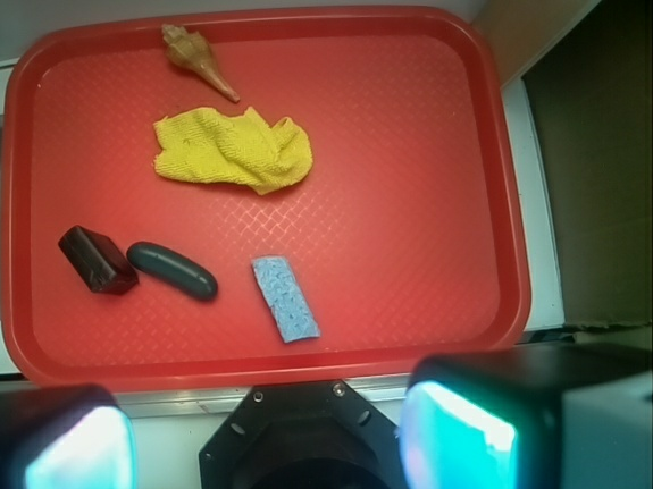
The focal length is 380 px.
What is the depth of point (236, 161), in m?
0.264
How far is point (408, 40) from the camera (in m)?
0.302
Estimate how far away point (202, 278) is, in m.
0.266
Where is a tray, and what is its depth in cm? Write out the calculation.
Location: (416, 170)
Edges: (1, 216), (515, 179)
Size in the image = sqrt((515 - 1)**2 + (216 - 179)**2) = 515 px
Physical size ~ 40.0 cm
Depth = focal length * physical size / size in the image = 380 * 40.0 / 515 = 29.5 cm
